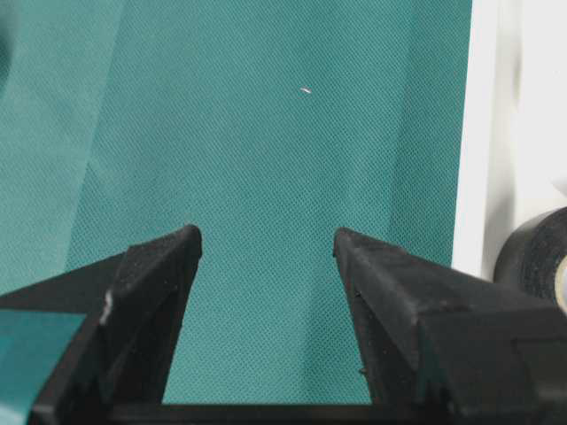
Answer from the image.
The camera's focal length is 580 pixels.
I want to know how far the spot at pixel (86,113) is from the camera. About 241 mm from the camera.
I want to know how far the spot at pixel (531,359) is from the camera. About 79 mm from the camera.
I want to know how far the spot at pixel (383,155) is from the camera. About 253 mm from the camera.
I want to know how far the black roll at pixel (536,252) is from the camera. About 227 mm from the camera.
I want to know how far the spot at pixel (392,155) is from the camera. About 253 mm from the camera.
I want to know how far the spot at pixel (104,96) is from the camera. About 243 mm from the camera.
